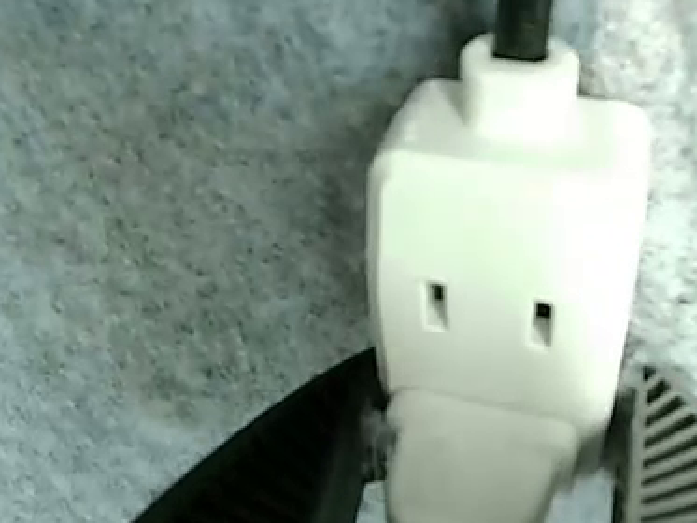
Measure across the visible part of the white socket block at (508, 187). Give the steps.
Physical size ≈ 4.4 cm
Edges: (478, 400), (526, 64)
Apparent size = √((526 − 478)² + (400 − 64)²) = 339 px
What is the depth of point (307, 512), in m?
0.098
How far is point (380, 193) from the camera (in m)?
0.101
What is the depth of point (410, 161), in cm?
9.9
